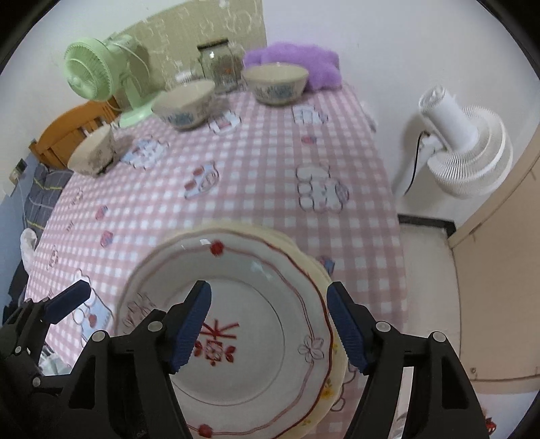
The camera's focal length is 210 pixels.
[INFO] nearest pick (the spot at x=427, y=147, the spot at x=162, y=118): spot at x=162, y=118
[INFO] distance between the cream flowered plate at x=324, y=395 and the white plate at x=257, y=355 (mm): 62
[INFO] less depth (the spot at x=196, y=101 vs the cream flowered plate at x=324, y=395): cream flowered plate at x=324, y=395
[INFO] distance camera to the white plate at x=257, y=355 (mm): 142
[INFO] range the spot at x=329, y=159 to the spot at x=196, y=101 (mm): 228
